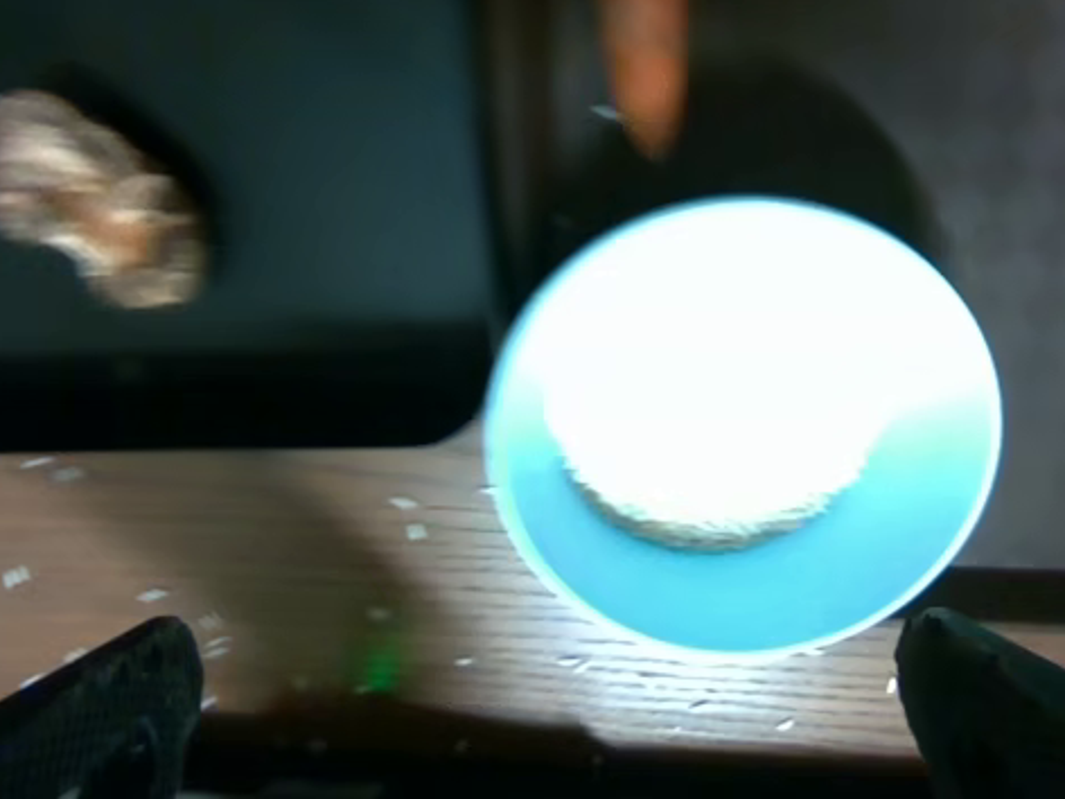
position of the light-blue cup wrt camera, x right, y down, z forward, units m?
(0.065, 0.057, 0.205)
